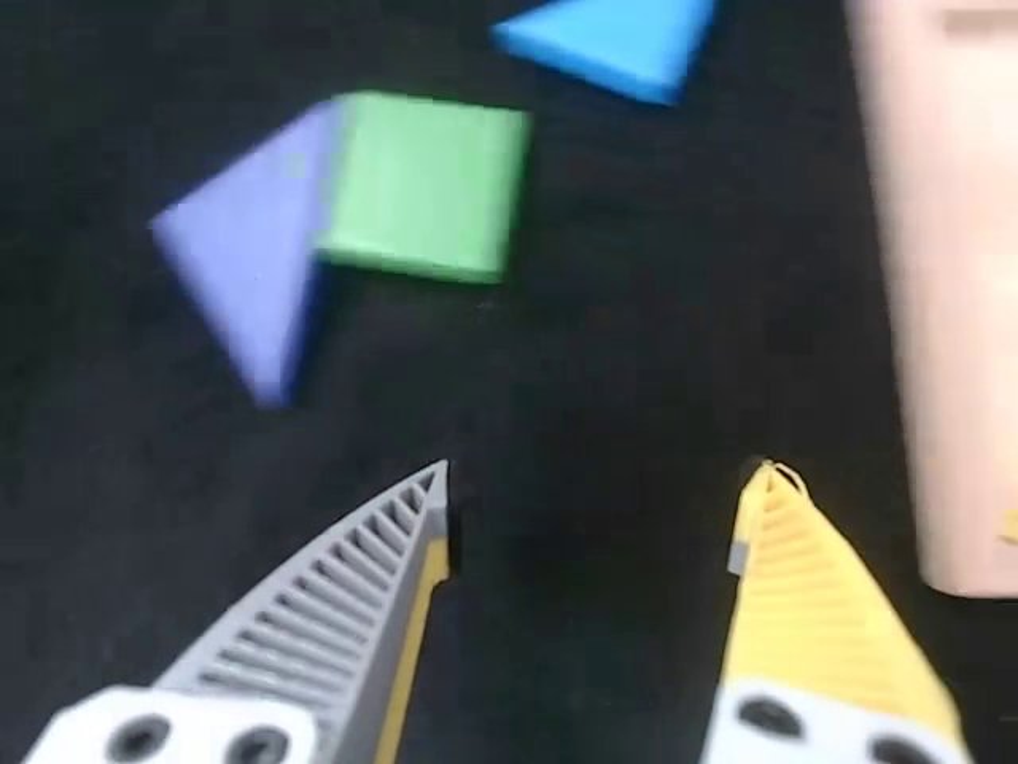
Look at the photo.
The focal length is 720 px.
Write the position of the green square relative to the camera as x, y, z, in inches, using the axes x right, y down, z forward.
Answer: (-0.6, -1.6, 6.0)
